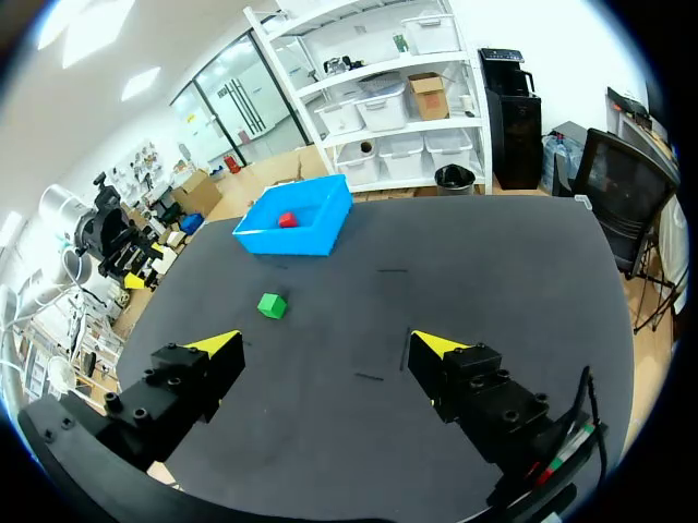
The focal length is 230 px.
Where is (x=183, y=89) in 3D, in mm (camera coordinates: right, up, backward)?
(-2854, 3101, -2782)

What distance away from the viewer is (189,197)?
2.666 metres

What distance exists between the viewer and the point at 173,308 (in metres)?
0.503

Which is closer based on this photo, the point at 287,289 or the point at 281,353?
the point at 281,353

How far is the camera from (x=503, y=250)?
0.277 m

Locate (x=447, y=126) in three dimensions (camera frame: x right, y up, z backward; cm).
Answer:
(64.7, 73.6, -107.0)

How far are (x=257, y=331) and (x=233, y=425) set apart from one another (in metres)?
0.167

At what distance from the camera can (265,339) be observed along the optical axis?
34.1cm

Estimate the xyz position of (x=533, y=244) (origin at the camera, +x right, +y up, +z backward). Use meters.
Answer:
(0.301, 0.015, -0.254)

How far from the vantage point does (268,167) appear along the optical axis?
317.5 cm

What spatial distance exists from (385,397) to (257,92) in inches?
157.40

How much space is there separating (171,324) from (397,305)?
53.9cm

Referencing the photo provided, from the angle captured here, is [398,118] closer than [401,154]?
Yes

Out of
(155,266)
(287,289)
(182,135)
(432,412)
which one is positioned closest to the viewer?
(432,412)

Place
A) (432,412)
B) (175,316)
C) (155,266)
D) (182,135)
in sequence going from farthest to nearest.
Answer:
(182,135)
(155,266)
(175,316)
(432,412)

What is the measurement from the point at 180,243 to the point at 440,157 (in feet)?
10.350

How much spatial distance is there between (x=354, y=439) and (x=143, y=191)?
454.7 cm

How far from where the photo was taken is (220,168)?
3.867m

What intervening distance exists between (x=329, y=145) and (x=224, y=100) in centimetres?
309.8

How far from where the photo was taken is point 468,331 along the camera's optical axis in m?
0.231

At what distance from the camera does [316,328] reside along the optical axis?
322 millimetres

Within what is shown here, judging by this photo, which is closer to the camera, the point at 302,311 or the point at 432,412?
the point at 432,412

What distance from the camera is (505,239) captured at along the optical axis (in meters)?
0.286
